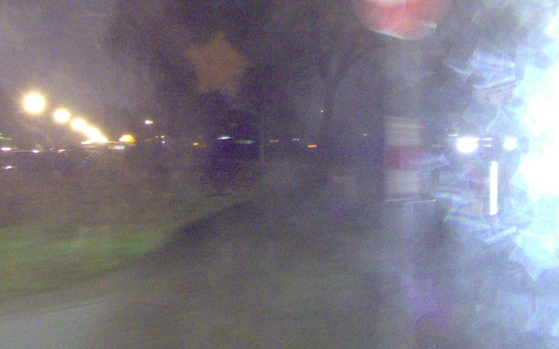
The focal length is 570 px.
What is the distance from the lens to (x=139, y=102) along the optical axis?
27278 mm

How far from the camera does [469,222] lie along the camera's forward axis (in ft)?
35.7

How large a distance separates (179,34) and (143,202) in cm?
1782

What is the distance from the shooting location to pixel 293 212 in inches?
483

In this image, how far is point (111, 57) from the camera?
29570 mm

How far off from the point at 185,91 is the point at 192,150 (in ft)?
19.0

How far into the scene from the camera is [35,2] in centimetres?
787

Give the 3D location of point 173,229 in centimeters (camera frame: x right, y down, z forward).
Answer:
(-176, 89, 968)

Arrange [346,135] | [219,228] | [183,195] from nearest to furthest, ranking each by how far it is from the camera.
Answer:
[219,228]
[183,195]
[346,135]

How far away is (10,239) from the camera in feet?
25.4

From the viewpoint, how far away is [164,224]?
33.3ft

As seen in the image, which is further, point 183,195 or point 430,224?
point 183,195

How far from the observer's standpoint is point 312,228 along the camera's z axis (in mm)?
9991

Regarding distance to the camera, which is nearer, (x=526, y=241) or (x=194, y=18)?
(x=526, y=241)

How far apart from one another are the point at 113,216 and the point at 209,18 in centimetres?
1802

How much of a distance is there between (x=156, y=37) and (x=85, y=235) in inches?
915

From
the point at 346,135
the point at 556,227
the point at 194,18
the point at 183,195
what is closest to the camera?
the point at 556,227

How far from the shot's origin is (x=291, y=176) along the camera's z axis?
22374 mm

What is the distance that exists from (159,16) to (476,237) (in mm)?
20904

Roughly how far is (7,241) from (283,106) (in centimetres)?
1714

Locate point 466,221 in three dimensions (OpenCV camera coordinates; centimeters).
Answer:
(350, 86, 1088)

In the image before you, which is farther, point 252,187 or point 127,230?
point 252,187

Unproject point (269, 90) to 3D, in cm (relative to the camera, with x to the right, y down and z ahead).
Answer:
(-44, -360, 2538)
